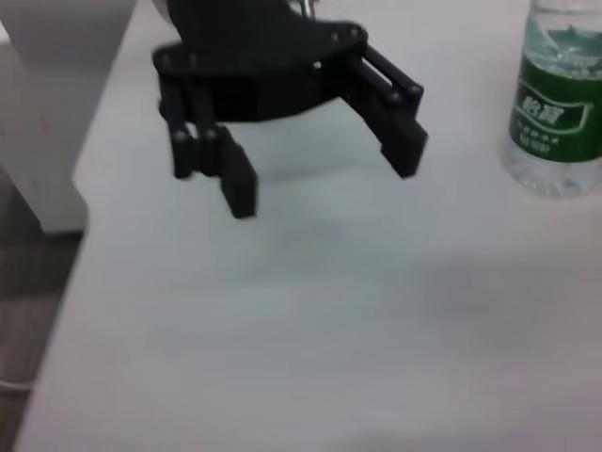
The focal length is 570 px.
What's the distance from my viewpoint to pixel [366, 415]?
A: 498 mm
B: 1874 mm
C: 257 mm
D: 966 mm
C
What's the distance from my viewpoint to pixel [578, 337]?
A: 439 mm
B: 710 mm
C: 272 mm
C
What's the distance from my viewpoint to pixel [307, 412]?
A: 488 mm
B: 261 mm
B
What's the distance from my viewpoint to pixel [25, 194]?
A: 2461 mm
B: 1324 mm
B
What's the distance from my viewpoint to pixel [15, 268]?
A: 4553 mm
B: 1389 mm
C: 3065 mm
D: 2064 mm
B
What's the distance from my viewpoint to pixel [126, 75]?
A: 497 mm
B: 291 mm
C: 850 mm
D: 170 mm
A
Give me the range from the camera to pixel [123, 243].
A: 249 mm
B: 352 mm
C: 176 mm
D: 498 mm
B
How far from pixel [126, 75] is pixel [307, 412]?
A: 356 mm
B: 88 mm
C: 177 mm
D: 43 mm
A
